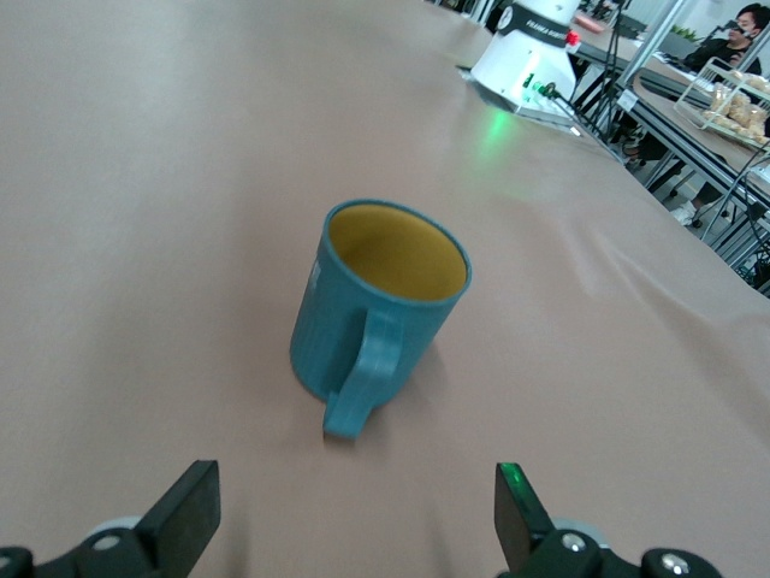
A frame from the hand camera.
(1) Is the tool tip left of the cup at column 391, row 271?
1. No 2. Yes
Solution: 2.
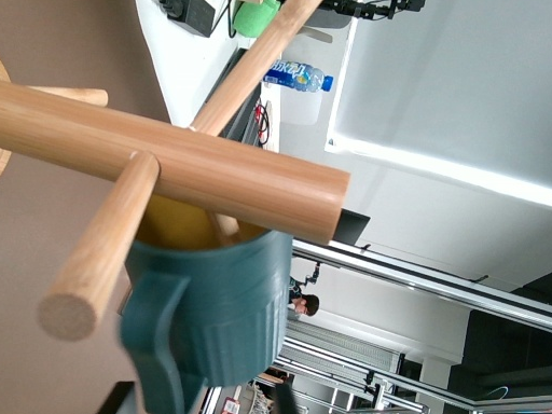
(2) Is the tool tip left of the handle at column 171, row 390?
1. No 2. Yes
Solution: 1.
